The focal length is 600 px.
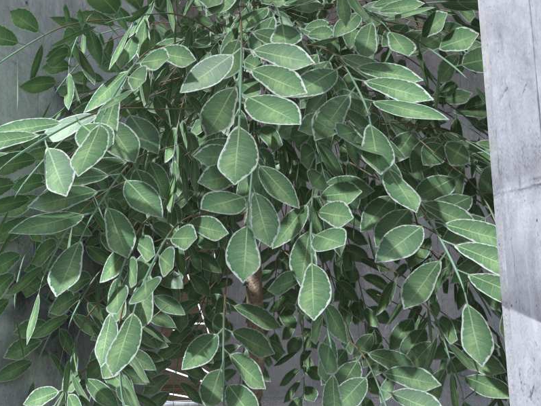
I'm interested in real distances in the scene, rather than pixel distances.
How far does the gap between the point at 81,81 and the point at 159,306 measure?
0.44 m

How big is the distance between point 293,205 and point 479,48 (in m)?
0.28

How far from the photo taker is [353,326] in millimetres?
4070

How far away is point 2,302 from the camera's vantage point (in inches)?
33.5

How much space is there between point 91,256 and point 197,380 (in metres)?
0.36

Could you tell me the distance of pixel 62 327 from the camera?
1.04 m

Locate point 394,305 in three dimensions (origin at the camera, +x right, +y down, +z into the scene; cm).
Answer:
(85, 69, 399)

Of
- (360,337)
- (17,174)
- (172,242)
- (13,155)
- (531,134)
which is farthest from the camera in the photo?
(360,337)

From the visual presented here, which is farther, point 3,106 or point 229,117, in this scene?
point 3,106

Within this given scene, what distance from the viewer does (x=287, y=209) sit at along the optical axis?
452cm

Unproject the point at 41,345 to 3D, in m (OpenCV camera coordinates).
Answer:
(-0.36, 0.22, 0.94)

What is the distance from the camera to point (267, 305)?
4.33 feet

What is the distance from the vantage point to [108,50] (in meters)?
1.08

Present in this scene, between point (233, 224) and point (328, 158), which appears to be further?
point (233, 224)

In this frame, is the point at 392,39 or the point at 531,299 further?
the point at 392,39

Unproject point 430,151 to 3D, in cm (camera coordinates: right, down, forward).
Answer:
(22, -7, 83)

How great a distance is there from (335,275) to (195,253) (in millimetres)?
312

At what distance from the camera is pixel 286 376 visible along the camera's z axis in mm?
1299

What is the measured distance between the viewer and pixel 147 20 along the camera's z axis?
2.76 ft

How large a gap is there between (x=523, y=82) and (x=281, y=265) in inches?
28.9

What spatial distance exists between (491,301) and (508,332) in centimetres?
24

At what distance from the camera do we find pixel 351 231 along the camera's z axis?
4.43 ft

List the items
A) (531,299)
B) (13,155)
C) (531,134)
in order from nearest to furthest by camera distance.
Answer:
(531,299)
(531,134)
(13,155)
